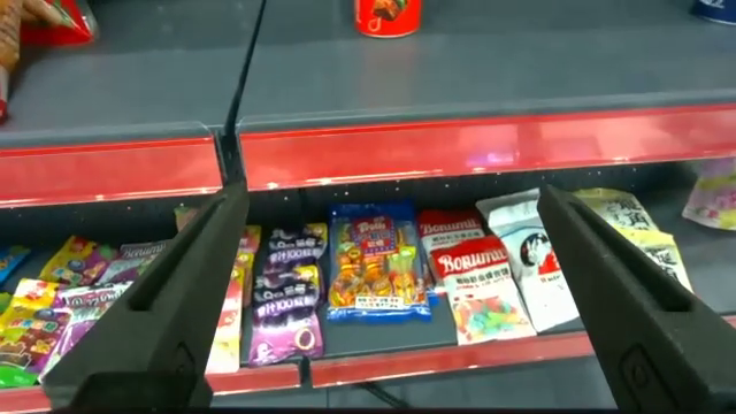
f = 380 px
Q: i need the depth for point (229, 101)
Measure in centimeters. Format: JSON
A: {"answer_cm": 27.7}
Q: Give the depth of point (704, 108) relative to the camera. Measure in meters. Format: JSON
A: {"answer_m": 0.275}
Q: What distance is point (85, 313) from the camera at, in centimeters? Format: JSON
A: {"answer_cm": 57.3}
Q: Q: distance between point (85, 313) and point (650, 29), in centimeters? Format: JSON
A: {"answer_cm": 80.7}
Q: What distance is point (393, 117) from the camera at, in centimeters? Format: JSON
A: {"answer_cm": 25.8}
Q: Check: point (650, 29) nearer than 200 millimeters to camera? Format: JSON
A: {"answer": false}
